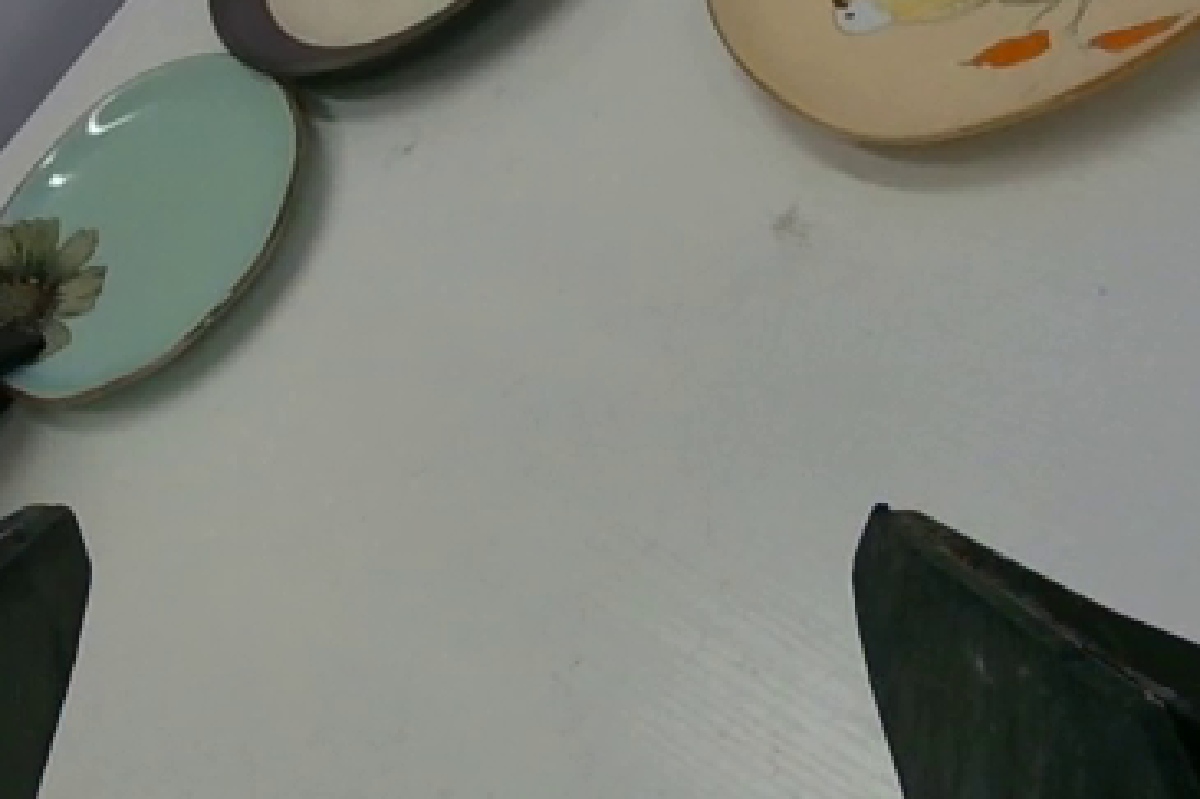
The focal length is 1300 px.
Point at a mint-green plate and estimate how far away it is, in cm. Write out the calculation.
Location: (133, 235)
Endpoints: (40, 327), (282, 85)
Size in pixels = √((282 - 40)² + (327 - 85)²) = 342 px
Real size ≈ 16.6 cm
Depth = focal length × real size / size in pixels = 1300 × 16.6 / 342 = 63.1 cm
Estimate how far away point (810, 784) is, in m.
0.360
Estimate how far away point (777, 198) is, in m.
0.468
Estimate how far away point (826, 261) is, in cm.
44.4
